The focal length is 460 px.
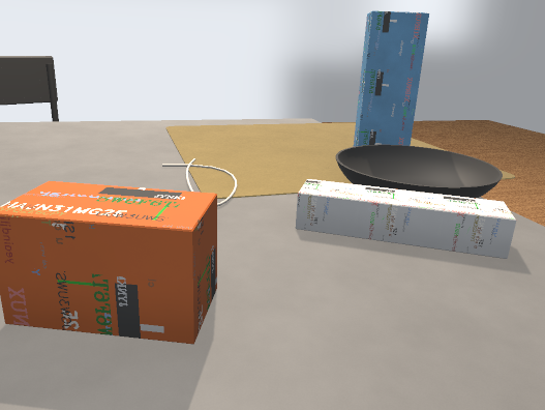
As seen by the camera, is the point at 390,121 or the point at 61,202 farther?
the point at 390,121

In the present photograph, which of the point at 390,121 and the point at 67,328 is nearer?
the point at 67,328

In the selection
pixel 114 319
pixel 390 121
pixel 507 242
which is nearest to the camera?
pixel 114 319

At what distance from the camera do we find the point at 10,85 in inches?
74.90

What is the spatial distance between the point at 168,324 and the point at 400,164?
43.0 cm

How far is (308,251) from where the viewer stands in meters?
0.399

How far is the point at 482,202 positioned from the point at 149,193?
0.304 metres

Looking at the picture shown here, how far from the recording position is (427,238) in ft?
1.354

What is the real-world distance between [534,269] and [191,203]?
0.292 metres

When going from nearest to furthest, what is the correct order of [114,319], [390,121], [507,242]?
1. [114,319]
2. [507,242]
3. [390,121]

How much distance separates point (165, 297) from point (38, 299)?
80 millimetres

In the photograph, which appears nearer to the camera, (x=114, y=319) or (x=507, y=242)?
(x=114, y=319)

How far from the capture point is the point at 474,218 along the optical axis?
0.397m

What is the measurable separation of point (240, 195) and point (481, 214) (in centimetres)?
25.2

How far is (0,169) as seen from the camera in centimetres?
58.1

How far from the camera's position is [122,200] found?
28.5cm

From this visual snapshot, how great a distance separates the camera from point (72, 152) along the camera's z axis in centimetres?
67.4

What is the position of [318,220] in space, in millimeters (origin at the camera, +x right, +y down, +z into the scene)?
(43, 14, 433)

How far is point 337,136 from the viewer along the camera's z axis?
0.863m

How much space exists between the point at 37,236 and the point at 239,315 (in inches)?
5.23

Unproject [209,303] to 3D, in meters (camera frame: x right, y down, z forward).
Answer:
(-0.043, 0.067, 0.308)

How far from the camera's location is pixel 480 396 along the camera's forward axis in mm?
245

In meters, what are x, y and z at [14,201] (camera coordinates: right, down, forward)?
(-0.157, -0.002, 0.275)
